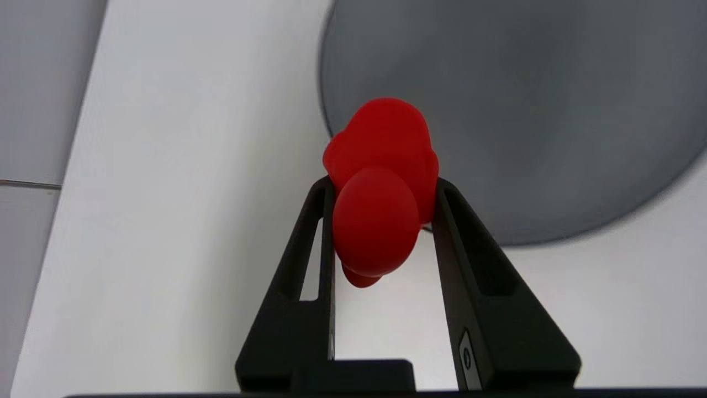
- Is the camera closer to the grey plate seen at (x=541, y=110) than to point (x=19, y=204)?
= yes
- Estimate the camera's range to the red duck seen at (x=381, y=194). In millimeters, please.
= 95
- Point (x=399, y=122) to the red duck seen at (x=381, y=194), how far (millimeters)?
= 27
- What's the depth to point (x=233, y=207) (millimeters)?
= 273
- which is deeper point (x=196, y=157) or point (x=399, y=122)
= point (x=196, y=157)
